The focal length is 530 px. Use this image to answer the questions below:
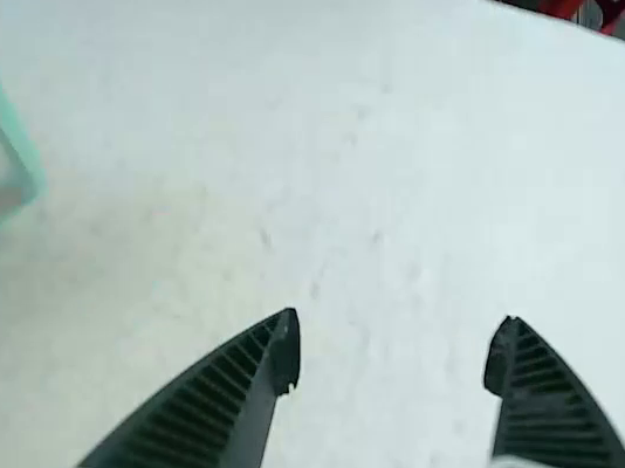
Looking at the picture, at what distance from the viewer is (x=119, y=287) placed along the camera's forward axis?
30.8 cm

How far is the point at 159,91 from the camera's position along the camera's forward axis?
0.351 metres

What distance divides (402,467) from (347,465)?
32 millimetres

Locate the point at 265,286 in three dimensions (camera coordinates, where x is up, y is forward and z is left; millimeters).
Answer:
(-31, 319, 29)

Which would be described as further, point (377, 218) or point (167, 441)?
point (377, 218)

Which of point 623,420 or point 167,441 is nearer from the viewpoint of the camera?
point 167,441

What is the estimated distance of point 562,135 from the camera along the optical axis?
1.248ft

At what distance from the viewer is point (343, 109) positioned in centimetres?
36.4

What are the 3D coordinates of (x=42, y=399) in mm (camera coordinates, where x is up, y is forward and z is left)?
(-88, 286, 143)

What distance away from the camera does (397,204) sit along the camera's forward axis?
0.346 metres

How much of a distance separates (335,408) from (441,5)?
305 millimetres

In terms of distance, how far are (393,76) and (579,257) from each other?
0.180m

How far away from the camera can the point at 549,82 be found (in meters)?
0.393

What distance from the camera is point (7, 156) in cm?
32.5

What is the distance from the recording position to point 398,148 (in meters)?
0.359

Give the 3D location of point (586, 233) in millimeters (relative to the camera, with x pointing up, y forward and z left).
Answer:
(0, 359, -190)

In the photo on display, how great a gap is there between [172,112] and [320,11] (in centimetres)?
13.3

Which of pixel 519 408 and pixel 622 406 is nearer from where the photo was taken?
pixel 519 408

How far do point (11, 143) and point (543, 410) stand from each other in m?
0.335

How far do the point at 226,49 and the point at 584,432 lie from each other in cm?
33.9

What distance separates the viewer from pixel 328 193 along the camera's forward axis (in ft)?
1.124
